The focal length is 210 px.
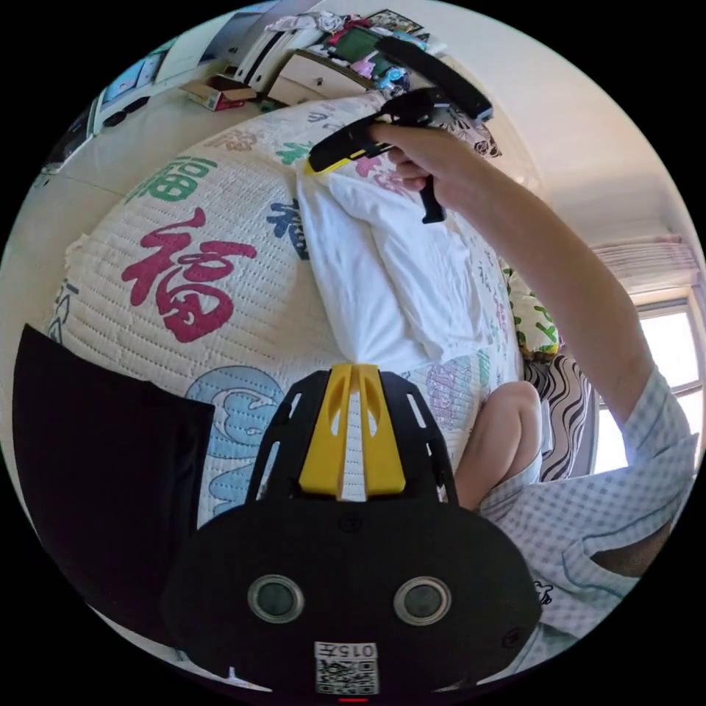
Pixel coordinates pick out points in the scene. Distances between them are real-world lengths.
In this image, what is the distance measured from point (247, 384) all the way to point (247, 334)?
0.048 meters

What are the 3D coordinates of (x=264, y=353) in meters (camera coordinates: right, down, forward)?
(-0.091, -0.005, 0.191)

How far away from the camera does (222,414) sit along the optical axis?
16.0 cm

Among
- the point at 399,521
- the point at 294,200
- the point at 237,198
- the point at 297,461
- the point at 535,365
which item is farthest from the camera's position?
the point at 535,365

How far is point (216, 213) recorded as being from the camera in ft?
0.531

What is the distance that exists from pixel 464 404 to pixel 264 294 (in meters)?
0.442

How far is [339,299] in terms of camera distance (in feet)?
0.794

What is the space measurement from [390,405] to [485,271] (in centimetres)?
92.9

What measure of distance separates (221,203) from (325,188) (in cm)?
16.8

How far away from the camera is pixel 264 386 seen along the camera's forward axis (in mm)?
188

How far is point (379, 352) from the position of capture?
10.79 inches

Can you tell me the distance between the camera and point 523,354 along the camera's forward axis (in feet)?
3.740

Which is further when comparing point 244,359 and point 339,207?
point 339,207

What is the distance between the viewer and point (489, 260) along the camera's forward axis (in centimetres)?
85.2

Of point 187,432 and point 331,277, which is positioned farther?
point 331,277

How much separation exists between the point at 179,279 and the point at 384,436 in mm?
214

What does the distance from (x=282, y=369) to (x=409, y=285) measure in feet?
0.759

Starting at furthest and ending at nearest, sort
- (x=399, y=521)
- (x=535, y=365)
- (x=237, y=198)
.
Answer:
(x=535, y=365), (x=237, y=198), (x=399, y=521)

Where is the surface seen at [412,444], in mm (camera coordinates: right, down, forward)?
(21, 33, 73)

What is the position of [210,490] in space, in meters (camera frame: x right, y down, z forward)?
(-0.136, 0.122, 0.139)

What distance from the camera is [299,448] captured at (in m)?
0.071

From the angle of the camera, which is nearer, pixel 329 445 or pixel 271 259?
pixel 329 445

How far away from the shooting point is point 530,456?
38.6 cm
